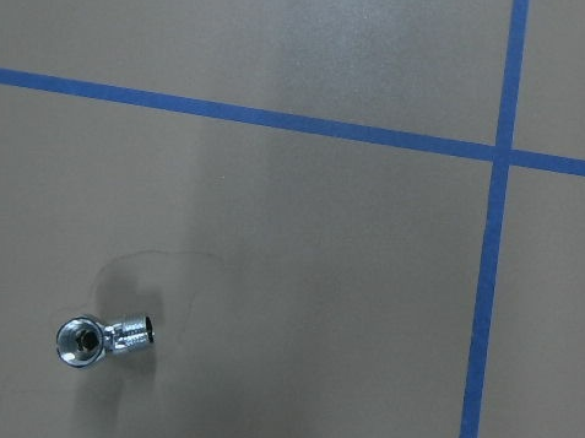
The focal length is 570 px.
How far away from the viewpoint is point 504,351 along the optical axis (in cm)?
32.7

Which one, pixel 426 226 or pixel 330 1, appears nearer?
pixel 426 226

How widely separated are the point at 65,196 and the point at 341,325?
7.26 inches

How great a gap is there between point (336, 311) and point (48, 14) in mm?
264

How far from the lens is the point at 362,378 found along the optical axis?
325 millimetres

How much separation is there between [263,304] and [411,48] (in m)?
0.18

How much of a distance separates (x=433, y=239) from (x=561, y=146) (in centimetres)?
9.7

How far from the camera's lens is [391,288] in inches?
13.13

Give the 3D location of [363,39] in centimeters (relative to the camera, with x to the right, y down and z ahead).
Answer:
(4.5, -11.3, 35.9)

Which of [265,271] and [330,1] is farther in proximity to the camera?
[330,1]

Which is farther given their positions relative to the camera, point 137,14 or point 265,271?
point 137,14

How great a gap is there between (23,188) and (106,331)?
0.12 metres

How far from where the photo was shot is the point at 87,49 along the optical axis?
0.36 m

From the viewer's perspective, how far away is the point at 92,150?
1.145 feet

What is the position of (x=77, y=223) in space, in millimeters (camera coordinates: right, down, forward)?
(-130, 3, 342)

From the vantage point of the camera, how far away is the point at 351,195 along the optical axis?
0.34 meters

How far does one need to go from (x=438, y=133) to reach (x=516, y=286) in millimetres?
102

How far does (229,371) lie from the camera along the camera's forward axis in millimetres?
327

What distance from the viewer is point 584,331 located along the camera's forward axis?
328 mm

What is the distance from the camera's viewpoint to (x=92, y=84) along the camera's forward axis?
1.168 ft

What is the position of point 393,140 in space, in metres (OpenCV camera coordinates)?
(0.062, -0.048, 0.348)
